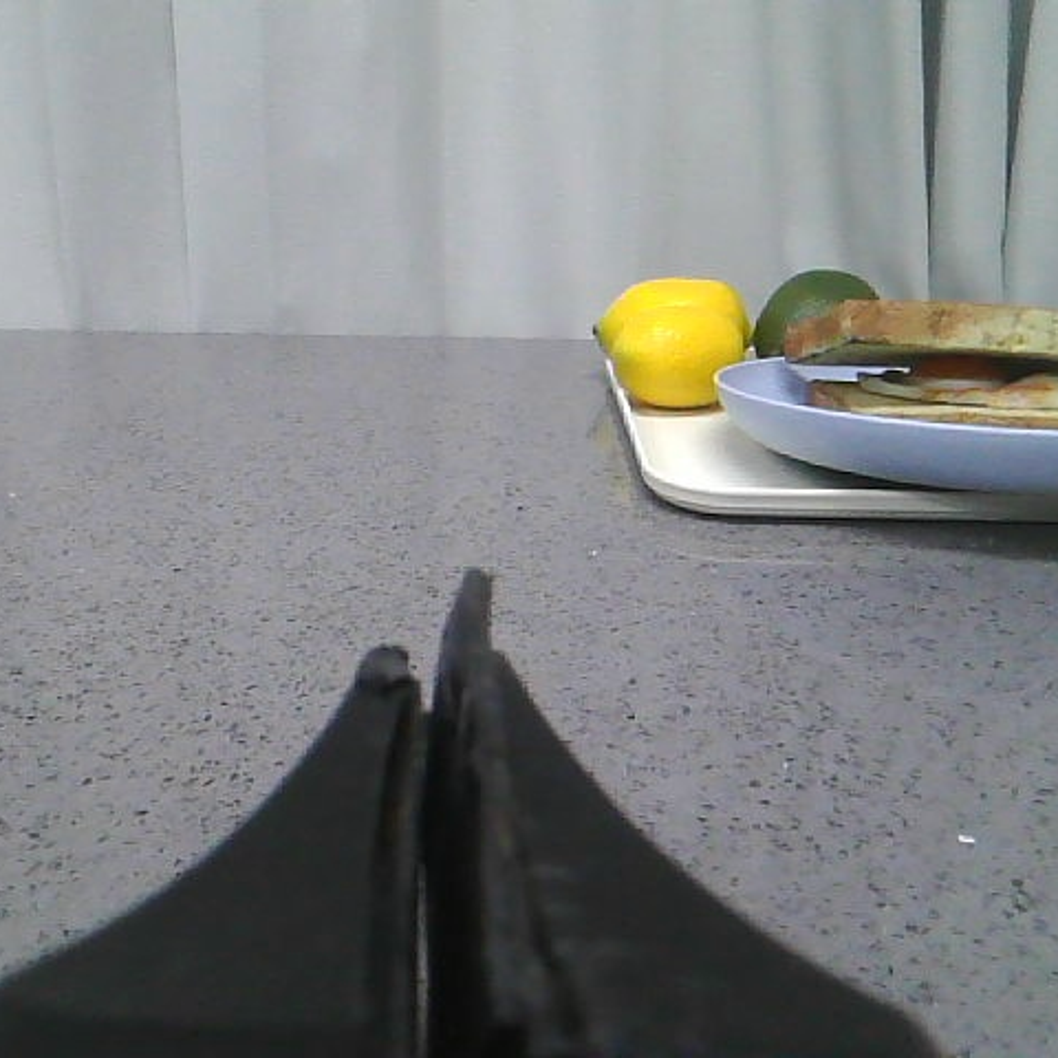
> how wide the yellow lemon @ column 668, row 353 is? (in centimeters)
About 7.0 centimeters.
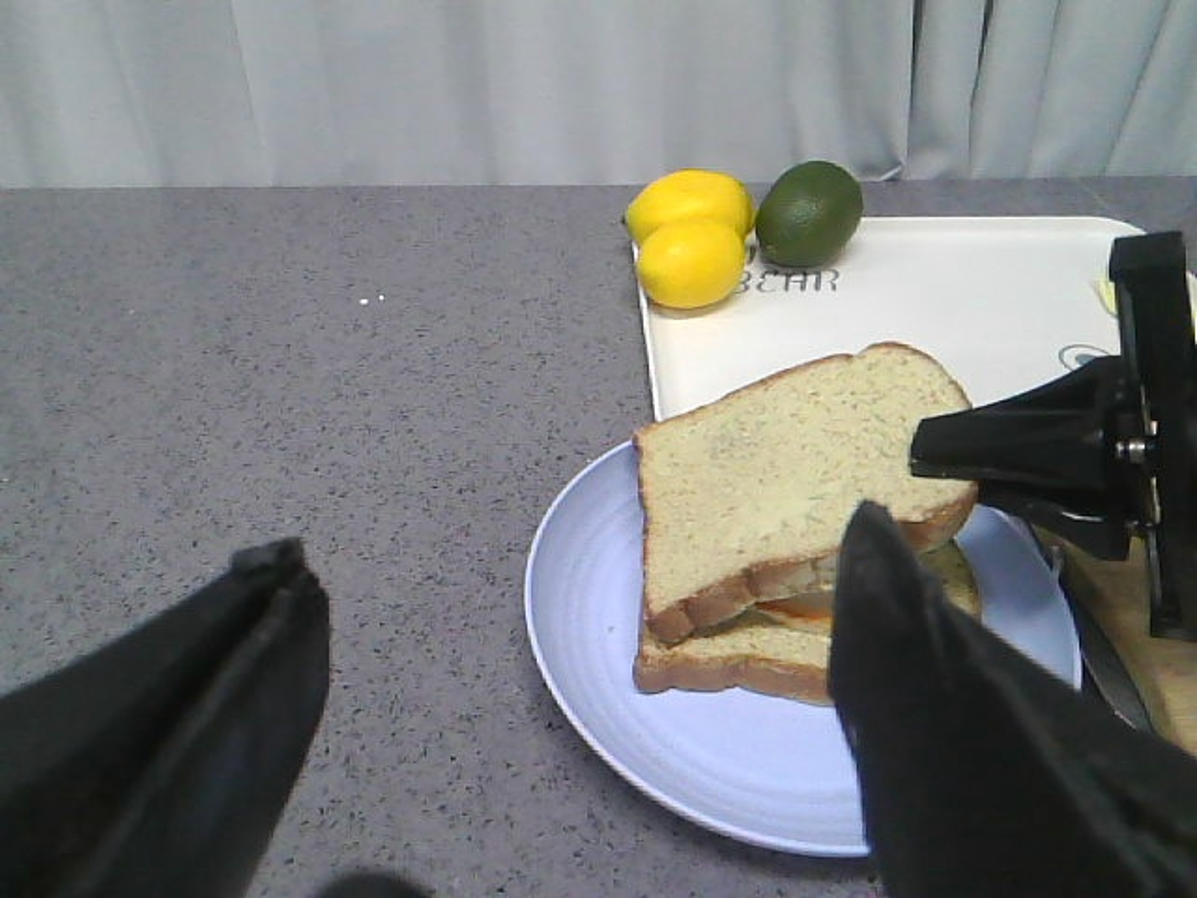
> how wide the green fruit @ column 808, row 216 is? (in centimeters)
About 6.2 centimeters.
